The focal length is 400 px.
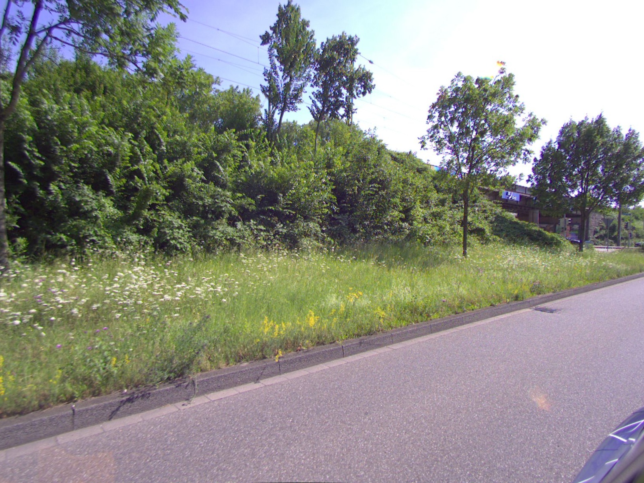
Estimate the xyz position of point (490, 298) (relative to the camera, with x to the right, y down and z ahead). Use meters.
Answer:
(3.44, 1.13, 8.44)

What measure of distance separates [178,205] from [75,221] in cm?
268

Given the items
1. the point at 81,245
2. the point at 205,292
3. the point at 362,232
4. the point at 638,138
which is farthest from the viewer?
the point at 638,138

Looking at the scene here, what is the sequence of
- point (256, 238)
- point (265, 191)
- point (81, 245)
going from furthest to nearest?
point (265, 191) > point (256, 238) > point (81, 245)

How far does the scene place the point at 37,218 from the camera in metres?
9.25

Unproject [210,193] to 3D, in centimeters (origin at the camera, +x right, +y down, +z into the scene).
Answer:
(-314, -130, 1109)

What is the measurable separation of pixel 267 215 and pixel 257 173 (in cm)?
127

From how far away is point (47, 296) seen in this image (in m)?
5.30

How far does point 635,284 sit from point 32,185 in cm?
1774

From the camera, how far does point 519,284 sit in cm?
965

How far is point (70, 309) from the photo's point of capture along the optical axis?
5680 mm

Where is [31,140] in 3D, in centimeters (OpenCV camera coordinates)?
(-741, -248, 976)

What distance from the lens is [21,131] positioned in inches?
353

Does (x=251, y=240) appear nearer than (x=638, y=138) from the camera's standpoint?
Yes

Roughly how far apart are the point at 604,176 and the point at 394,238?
15.6 meters

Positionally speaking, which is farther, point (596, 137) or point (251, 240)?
point (596, 137)

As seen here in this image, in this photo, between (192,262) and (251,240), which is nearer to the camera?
(192,262)

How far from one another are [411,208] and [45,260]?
1561 centimetres

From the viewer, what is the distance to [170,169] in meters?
10.6

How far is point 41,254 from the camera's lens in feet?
27.0

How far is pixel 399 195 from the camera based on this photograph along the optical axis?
19.5 m

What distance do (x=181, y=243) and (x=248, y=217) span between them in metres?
3.52

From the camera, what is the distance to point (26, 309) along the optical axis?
5.33 m
